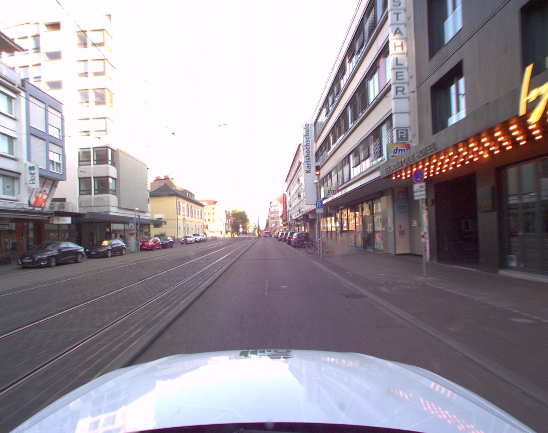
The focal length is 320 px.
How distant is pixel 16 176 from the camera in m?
20.9

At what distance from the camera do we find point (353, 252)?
66.2ft

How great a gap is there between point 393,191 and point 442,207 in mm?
4176

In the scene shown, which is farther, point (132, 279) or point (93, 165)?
point (93, 165)

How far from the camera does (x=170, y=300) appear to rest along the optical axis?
6.82 m

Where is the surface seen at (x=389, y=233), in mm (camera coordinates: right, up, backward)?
(6080, -929, -17246)

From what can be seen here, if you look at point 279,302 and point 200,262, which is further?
point 200,262

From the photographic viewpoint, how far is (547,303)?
5.97 m

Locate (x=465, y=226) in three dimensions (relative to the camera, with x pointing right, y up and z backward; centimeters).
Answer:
(718, -40, -1232)

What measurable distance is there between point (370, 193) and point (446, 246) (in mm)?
6764

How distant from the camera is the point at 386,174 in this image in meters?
12.5

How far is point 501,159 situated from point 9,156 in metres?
26.9

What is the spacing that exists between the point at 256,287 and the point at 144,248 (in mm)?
28313

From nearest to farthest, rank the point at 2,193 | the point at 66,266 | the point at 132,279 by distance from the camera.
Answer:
the point at 132,279 < the point at 66,266 < the point at 2,193

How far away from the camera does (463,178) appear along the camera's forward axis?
11433mm

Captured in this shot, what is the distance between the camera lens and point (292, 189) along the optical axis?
75.3 m

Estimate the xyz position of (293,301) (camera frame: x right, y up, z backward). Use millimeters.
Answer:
(414, -1881, -7078)

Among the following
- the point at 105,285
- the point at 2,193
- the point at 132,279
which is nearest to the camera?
the point at 105,285

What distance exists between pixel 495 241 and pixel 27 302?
12402mm

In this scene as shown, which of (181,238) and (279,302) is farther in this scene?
(181,238)

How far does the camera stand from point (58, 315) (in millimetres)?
5847

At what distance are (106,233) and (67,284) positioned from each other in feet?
89.4

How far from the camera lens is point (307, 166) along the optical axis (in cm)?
3927
